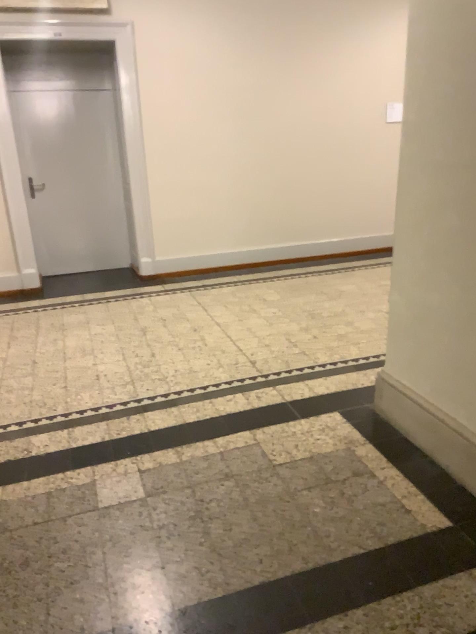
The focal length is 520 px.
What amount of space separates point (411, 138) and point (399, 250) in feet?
1.72

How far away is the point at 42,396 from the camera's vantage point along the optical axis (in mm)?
3186

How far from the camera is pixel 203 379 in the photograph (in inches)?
131

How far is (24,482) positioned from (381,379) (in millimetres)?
1854

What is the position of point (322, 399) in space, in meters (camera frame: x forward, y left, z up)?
(3.03, -0.50, -0.52)

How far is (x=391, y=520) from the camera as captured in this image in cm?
207

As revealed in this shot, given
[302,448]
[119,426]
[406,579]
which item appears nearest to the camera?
[406,579]

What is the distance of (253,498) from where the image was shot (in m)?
2.23

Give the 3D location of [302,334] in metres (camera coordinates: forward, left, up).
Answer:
(3.97, -0.50, -0.19)

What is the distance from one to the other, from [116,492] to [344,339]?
2.14 m

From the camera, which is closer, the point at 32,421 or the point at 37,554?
the point at 37,554

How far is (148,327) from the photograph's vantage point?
14.0ft

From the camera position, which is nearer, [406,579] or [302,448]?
[406,579]

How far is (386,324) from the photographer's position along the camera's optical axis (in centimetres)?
277

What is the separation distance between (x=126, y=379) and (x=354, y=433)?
150 cm

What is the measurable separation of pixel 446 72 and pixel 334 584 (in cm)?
198

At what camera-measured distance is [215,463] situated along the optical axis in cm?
248

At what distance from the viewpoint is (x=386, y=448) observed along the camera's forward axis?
8.32 ft

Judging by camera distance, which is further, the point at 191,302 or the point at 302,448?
the point at 191,302

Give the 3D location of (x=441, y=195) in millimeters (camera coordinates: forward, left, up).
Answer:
(2199, -862, 483)

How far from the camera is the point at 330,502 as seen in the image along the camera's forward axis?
2.18m

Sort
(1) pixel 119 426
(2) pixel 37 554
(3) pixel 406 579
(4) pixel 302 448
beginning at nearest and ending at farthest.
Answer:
(3) pixel 406 579, (2) pixel 37 554, (4) pixel 302 448, (1) pixel 119 426

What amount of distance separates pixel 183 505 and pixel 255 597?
548mm
